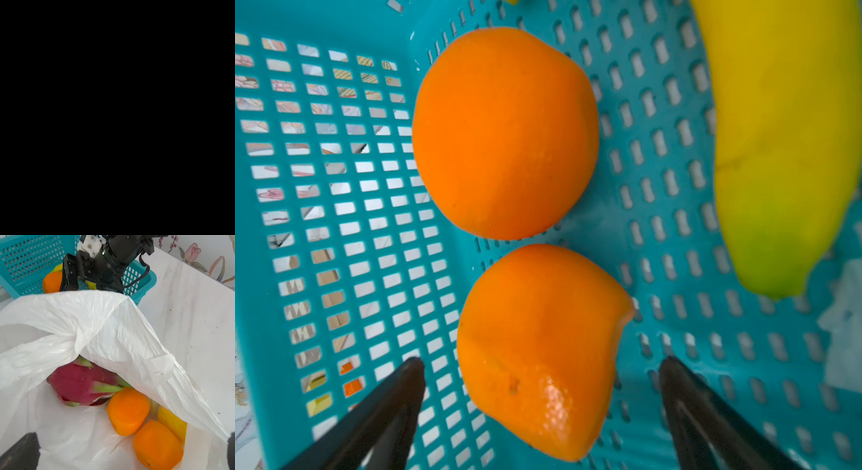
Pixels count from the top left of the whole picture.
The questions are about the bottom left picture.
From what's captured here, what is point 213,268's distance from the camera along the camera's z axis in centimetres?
63.3

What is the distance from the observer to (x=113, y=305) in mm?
208

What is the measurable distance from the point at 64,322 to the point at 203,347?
37.7 cm

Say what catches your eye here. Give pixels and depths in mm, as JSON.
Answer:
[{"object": "dragon fruit", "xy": [83, 384], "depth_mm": 322}]

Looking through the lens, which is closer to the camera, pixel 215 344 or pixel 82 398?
pixel 82 398

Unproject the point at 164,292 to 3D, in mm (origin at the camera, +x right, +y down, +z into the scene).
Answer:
(140, -166, 548)

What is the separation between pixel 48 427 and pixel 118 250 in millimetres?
310

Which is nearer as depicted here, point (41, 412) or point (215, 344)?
point (41, 412)

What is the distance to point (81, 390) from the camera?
12.73 inches

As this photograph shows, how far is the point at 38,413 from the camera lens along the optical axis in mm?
378

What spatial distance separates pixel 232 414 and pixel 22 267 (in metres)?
0.599

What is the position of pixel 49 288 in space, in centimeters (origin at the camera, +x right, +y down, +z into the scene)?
(-16.0, -14.7, 47.6)

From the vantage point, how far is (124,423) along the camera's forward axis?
0.323m

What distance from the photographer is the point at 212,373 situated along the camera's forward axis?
1.376ft

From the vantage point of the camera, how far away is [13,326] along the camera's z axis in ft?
0.557

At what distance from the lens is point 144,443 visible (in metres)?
0.304

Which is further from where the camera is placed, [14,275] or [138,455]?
[14,275]

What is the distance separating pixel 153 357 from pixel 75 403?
174 mm
